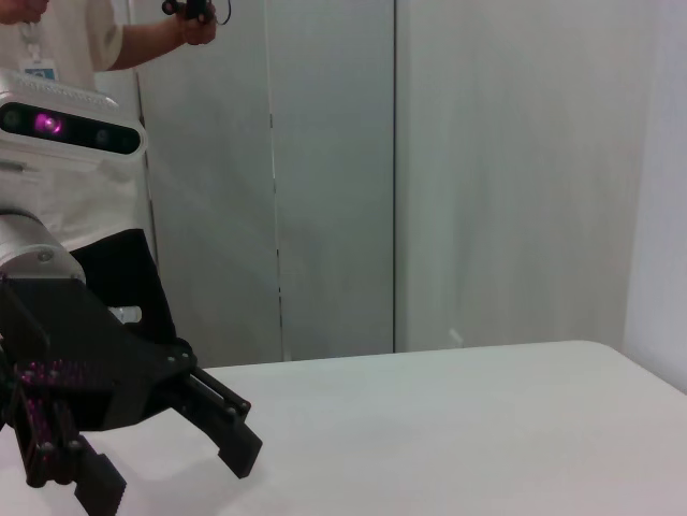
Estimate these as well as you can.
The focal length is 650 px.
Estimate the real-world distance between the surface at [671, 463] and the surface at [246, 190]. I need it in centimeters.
165.6
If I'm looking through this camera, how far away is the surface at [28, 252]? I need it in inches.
13.6
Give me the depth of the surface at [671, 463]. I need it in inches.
20.9
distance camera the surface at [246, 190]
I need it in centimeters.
203.3
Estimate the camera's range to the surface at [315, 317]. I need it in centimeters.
216.4
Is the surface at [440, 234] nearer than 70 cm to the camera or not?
No
